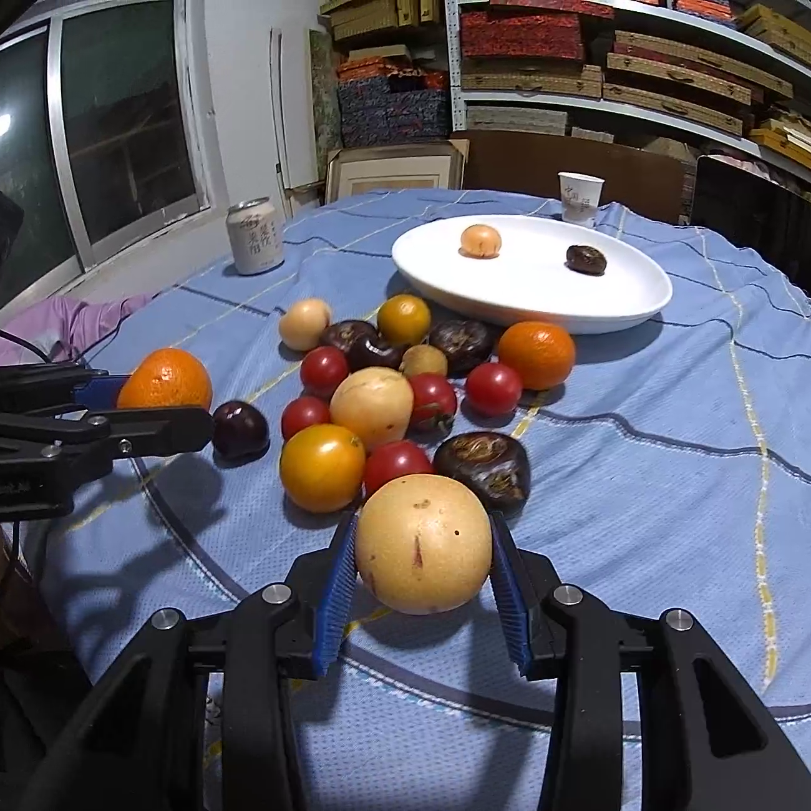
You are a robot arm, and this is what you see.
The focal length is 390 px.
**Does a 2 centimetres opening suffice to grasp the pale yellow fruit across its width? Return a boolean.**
false

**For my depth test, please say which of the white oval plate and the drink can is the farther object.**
The drink can lies farther out.

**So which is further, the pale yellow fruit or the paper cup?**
The paper cup is more distant.

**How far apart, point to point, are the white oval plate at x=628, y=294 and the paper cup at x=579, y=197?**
About 29.2 centimetres, straight-line.

